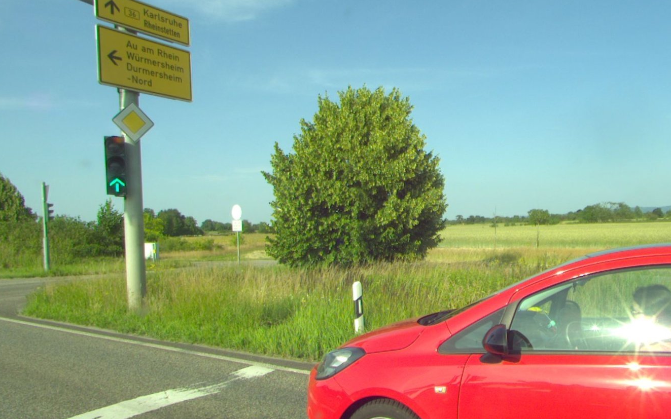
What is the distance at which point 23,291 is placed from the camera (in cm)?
1606

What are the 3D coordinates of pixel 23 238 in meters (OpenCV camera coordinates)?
(-17.10, 1.62, 29.71)

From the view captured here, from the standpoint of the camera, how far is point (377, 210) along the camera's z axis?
17.7 meters

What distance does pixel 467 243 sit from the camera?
178ft

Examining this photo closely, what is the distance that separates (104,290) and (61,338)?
2.89 m

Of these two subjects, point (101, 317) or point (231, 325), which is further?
point (101, 317)

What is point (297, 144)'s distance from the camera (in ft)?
61.2

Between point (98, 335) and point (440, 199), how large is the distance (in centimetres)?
1407

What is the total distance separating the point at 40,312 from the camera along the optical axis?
10967mm

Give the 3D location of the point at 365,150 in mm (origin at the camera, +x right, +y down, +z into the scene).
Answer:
(1092, -2004, 17589)

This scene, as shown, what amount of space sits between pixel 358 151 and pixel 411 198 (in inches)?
107

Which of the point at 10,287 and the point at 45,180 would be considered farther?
the point at 45,180

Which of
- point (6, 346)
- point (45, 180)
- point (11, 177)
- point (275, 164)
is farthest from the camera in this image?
point (11, 177)

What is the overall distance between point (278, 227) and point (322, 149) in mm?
3147

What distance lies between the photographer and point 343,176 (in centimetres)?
1782

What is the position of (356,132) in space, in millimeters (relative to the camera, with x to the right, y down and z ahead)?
(774, -2614, 17832)

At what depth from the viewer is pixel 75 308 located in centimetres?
1083

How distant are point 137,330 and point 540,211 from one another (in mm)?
36145

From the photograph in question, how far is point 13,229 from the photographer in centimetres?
3059

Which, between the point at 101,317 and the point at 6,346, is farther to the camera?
the point at 101,317

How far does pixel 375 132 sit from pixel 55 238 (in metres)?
21.2

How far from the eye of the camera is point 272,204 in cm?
1932

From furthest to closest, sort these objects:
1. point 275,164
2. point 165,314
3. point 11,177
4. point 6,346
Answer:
point 11,177, point 275,164, point 165,314, point 6,346
